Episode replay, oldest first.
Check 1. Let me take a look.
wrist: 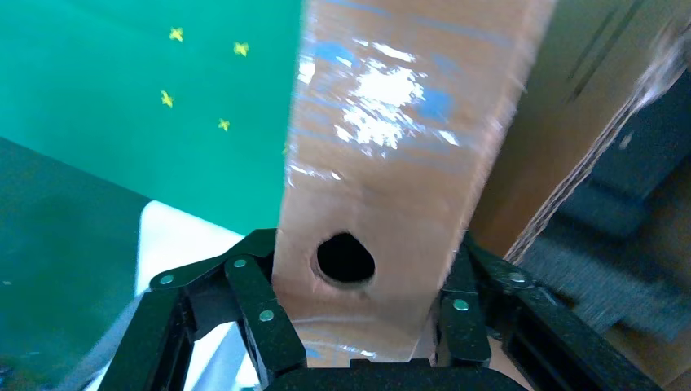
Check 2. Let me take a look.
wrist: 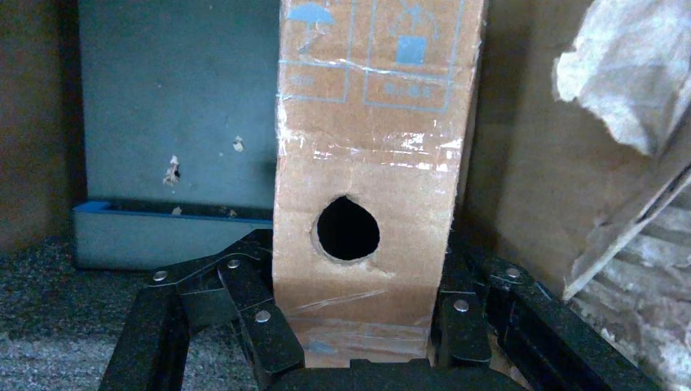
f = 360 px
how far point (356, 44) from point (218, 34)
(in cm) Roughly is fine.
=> 18
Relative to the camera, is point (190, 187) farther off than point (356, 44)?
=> yes
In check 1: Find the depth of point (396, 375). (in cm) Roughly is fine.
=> 7
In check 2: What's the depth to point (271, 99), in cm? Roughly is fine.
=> 24
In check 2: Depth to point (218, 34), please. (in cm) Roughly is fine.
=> 23
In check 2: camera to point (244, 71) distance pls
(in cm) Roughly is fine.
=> 23
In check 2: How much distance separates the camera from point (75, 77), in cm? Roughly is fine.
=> 23
